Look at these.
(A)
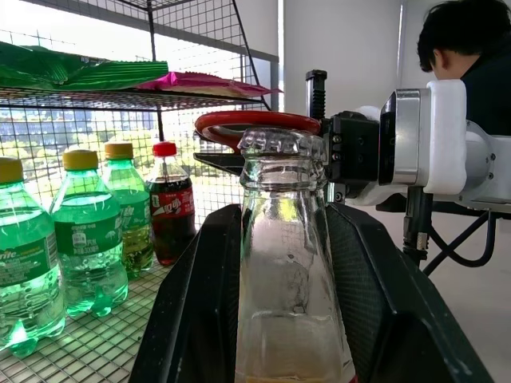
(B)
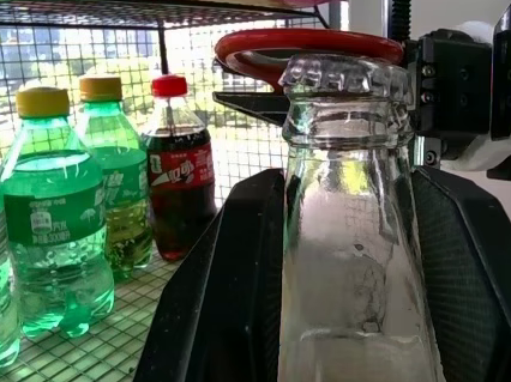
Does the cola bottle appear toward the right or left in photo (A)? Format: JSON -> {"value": "left"}
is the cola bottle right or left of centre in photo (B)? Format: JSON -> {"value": "left"}
